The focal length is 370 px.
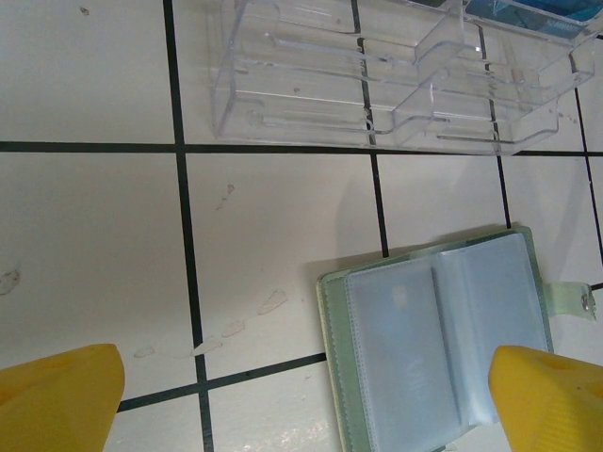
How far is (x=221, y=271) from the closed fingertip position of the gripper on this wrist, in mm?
77

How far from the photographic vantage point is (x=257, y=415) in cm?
16.0

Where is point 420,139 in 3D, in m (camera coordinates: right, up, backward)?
(0.069, 0.051, -0.214)

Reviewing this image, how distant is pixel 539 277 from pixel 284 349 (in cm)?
18.0

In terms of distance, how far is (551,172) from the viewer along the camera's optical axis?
0.26m

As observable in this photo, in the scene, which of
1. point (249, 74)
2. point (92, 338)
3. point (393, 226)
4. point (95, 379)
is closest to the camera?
point (95, 379)

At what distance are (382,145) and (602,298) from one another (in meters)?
0.21

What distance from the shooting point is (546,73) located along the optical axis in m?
0.27

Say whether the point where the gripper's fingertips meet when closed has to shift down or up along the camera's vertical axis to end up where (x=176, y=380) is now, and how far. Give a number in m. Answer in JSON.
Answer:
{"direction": "down", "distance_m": 0.027}

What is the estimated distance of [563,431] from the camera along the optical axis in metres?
0.07

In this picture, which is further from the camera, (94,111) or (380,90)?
(380,90)

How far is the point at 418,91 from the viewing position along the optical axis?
7.44 inches

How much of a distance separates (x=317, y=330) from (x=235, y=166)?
0.09 m

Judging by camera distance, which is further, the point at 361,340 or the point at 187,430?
the point at 361,340

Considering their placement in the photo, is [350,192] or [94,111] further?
[350,192]

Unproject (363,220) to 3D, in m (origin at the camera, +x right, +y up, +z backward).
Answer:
(0.033, 0.004, -0.192)

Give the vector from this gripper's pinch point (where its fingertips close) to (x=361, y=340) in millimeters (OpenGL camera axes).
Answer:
(28, -19, -83)

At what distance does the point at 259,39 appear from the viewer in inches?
6.98

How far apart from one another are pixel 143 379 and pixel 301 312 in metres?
0.07

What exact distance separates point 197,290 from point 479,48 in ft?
0.76

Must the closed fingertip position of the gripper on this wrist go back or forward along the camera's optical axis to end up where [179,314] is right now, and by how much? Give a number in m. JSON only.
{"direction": "forward", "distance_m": 0.058}

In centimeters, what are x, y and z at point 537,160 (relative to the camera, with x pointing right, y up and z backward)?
(16.6, 4.7, -25.7)

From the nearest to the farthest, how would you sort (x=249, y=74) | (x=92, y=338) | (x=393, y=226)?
1. (x=92, y=338)
2. (x=249, y=74)
3. (x=393, y=226)

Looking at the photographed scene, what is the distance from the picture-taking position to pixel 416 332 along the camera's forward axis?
0.19 metres

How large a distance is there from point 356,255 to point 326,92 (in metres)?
0.09

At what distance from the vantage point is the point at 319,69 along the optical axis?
0.622 ft

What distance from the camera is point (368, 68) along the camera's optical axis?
0.665 ft
